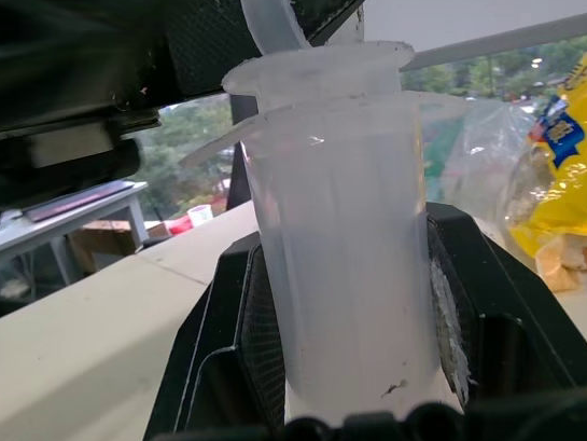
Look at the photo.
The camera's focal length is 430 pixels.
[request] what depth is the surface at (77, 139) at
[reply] 9.9 centimetres
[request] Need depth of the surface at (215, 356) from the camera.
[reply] 6.1 centimetres
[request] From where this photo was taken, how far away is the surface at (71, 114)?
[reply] 9.7 centimetres
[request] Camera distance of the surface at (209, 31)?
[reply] 8.6 centimetres
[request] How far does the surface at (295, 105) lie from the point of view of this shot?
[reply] 7.1 centimetres
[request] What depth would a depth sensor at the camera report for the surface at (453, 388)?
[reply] 7.2 centimetres
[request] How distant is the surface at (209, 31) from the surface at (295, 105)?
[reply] 3.0 centimetres
